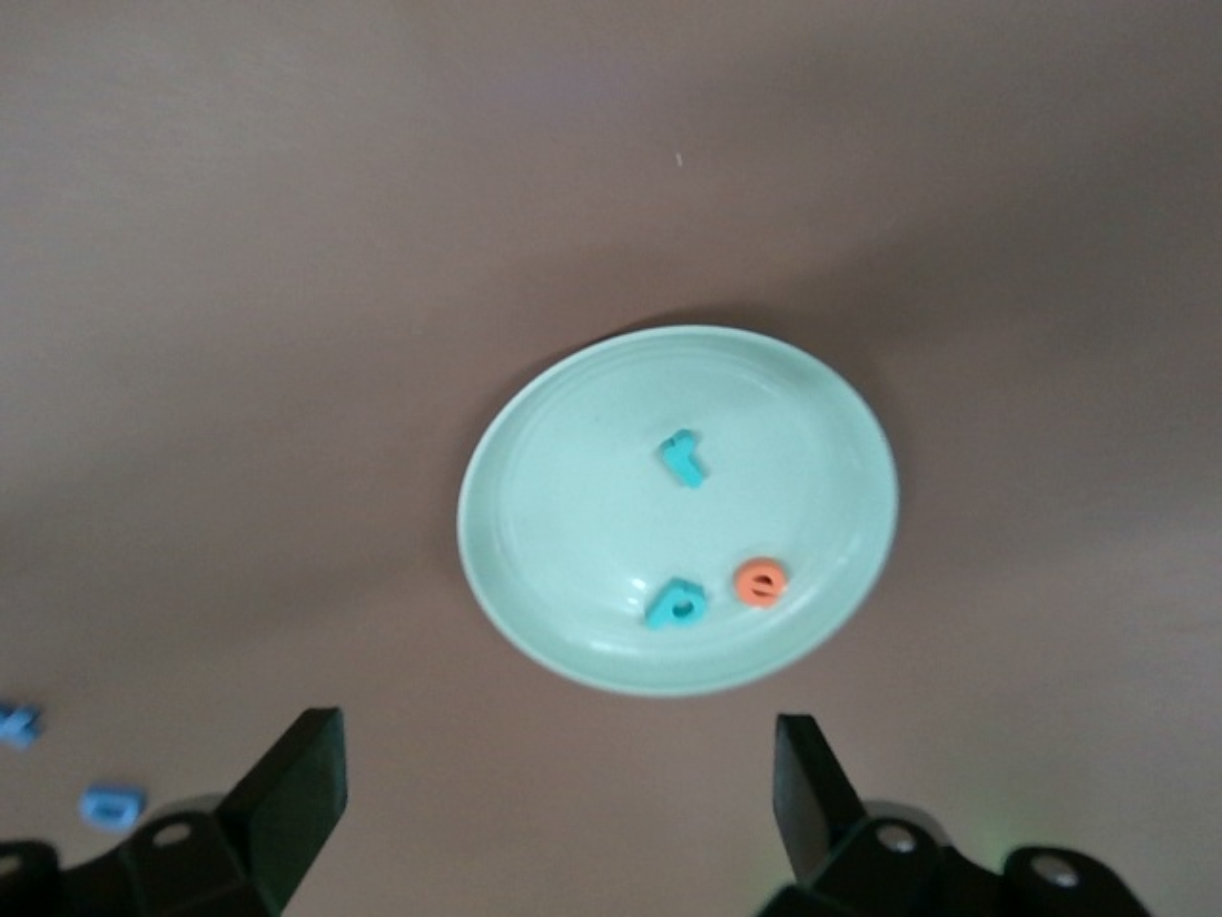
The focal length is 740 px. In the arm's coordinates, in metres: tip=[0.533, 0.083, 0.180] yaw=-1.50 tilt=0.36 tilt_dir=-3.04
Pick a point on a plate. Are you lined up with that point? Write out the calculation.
Plate: at (573, 518)
Going straight down, the gripper lands at: (580, 408)
Error right in the image ~ -0.005 m
Error up in the image ~ -0.058 m
Image right, in the arm's axes = (cos(yaw), sin(yaw)) = (cos(-1.50), sin(-1.50)) = (0.071, -0.997)
Image up, in the arm's axes = (-sin(yaw), cos(yaw)) = (0.997, 0.071)
Move = error right * image right + error up * image up = -0.005 * (0.071, -0.997) + (-0.058) * (0.997, 0.071) = (-0.058, 0.001) m
New position = tip + move = (0.533, 0.083) + (-0.058, 0.001) = (0.475, 0.084) m
Length of the move = sqrt((-0.058)**2 + 0.001**2) = 0.058 m
Lined up (within 0.02 m)? 0.058 >= 0.02, so no
